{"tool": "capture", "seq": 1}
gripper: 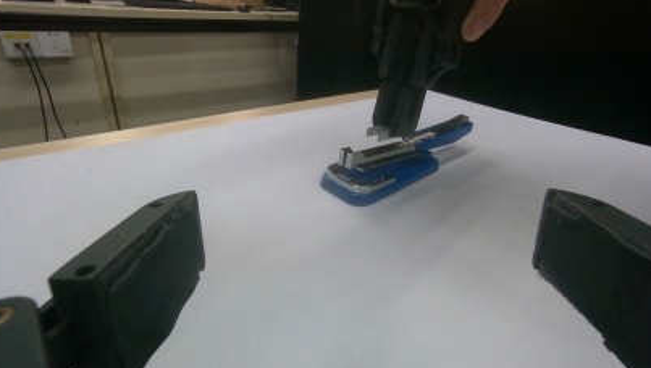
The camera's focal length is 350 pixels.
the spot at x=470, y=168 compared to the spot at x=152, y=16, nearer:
spot at x=470, y=168
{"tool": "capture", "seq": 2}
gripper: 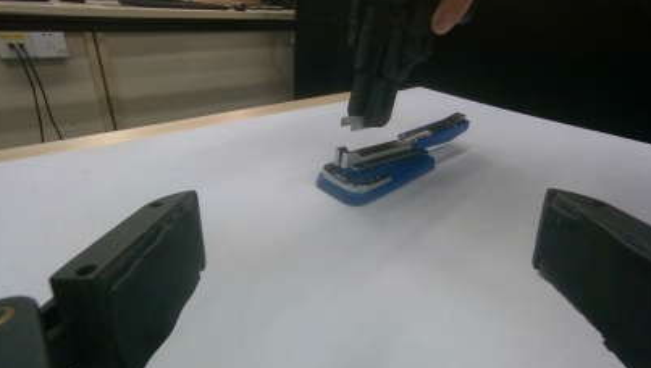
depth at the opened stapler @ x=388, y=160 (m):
0.33
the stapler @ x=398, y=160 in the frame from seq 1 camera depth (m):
0.34
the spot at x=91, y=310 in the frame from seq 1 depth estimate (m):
0.06
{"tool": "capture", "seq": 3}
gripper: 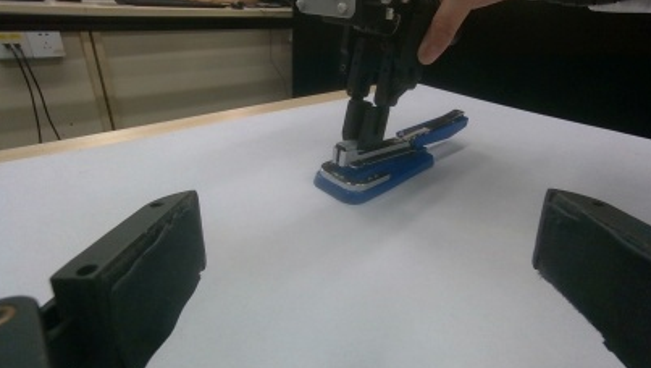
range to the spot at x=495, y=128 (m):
0.50
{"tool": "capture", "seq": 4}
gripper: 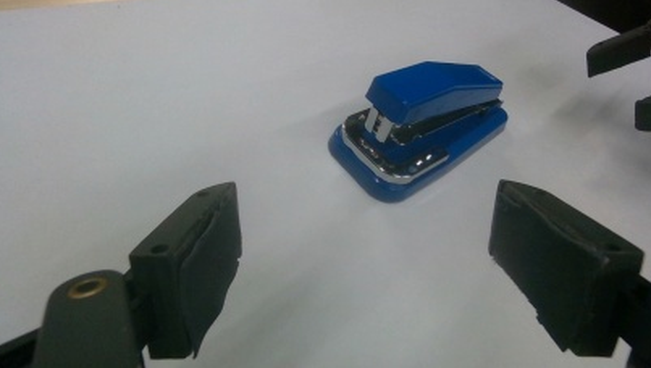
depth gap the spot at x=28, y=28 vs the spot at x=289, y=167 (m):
0.03
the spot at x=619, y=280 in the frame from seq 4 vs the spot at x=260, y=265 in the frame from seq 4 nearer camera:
spot at x=619, y=280 in the frame from seq 4
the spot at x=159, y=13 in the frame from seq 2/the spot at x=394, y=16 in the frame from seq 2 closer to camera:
spot at x=394, y=16 in the frame from seq 2
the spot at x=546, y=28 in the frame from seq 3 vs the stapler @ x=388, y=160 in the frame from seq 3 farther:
spot at x=546, y=28 in the frame from seq 3
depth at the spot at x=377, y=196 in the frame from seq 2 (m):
0.31
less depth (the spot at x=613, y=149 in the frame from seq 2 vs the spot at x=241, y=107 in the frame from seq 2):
spot at x=613, y=149 in the frame from seq 2
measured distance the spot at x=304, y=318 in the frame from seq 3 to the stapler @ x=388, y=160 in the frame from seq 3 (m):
0.18
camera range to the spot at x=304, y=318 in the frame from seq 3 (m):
0.19
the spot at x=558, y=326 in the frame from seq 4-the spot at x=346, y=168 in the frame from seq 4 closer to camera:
spot at x=558, y=326 in the frame from seq 4
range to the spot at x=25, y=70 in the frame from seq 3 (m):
1.12
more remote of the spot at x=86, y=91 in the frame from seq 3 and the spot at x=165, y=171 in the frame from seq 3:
spot at x=86, y=91 in the frame from seq 3
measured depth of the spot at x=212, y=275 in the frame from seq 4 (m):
0.08
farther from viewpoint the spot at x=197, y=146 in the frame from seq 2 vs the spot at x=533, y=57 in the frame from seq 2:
spot at x=533, y=57 in the frame from seq 2
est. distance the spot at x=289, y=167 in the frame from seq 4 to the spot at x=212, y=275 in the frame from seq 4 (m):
0.12
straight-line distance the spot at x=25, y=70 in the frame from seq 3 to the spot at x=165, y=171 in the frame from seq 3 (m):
1.19
